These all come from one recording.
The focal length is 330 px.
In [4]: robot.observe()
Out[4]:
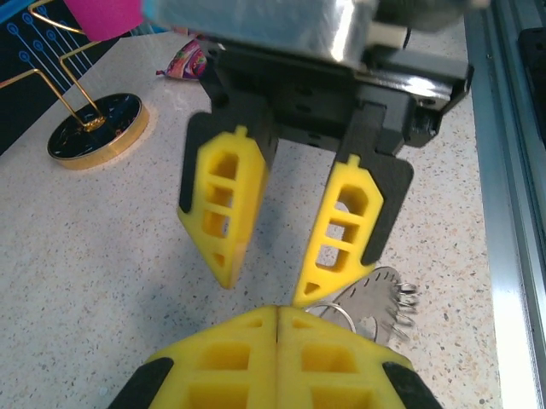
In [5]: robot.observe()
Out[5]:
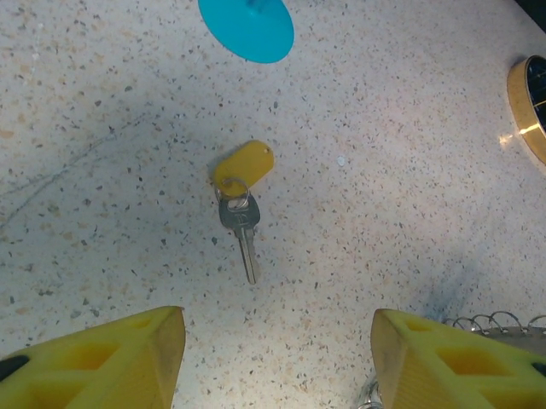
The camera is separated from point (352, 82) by 277 mm.
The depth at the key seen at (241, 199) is 200 mm.
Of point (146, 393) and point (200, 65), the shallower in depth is point (146, 393).
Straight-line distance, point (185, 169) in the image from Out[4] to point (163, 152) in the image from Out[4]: 347 mm.
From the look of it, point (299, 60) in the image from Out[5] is 251 mm from the camera.
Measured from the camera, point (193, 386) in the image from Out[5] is 165 mm away.
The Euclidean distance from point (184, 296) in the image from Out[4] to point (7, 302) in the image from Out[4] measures 208 mm.
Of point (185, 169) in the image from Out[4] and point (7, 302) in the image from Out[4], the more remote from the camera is point (7, 302) in the image from Out[4].
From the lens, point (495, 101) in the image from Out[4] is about 366 mm away.
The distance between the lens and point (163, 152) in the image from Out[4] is 448 mm.
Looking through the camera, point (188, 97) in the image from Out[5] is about 199 mm away.
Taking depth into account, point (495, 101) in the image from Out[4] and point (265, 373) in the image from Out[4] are 420 mm apart.
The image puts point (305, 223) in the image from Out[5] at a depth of 221 mm.
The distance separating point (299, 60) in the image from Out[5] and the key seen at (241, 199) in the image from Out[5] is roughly 124 mm.
